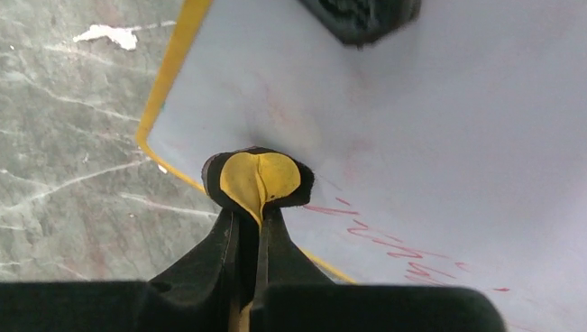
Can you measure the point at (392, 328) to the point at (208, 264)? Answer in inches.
Straight line: 2.4 in.
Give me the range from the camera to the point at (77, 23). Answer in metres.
I'd estimate 0.220 m.
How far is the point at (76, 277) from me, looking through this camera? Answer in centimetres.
24.4 cm.
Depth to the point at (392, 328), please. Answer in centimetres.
Roughly 3.2 cm.
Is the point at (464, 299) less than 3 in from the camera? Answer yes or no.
Yes
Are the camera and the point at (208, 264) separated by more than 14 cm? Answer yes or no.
No
